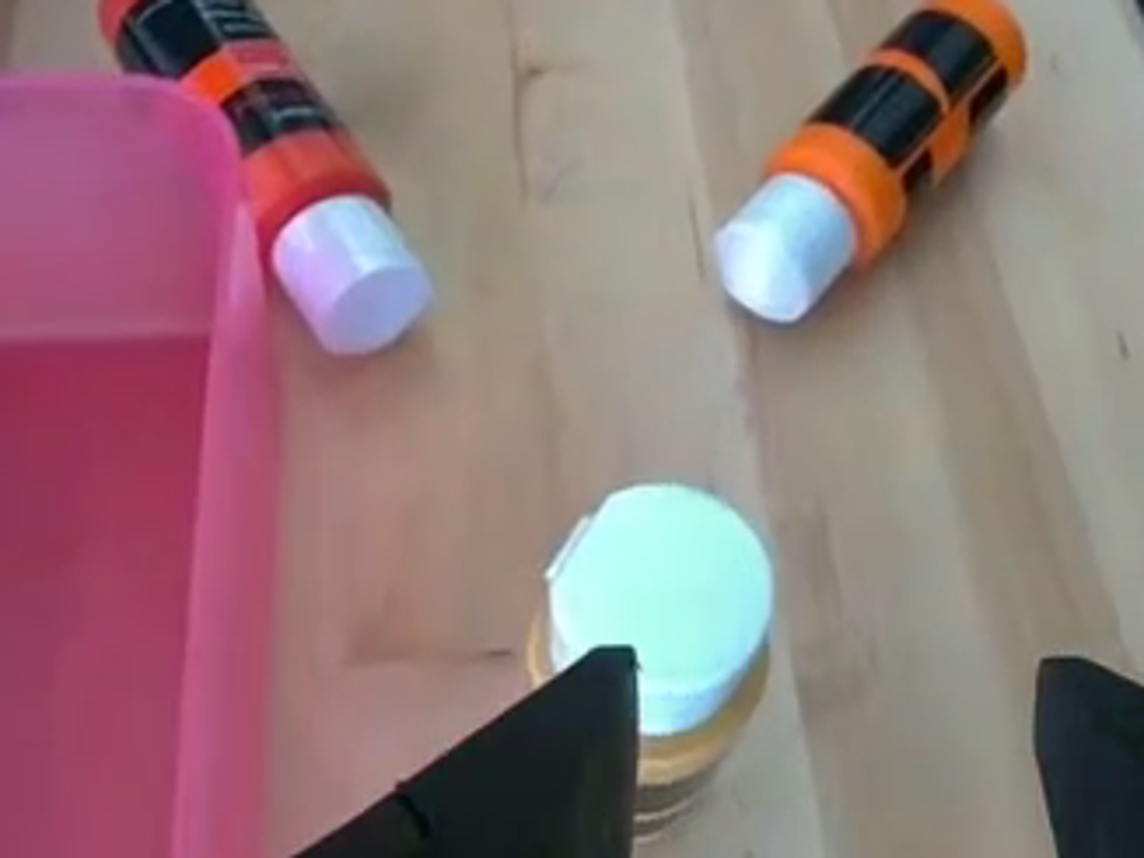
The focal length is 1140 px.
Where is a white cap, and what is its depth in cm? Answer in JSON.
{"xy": [662, 572], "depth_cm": 13.5}
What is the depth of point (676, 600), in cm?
13.4
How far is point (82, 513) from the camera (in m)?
0.23
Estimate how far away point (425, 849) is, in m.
0.07
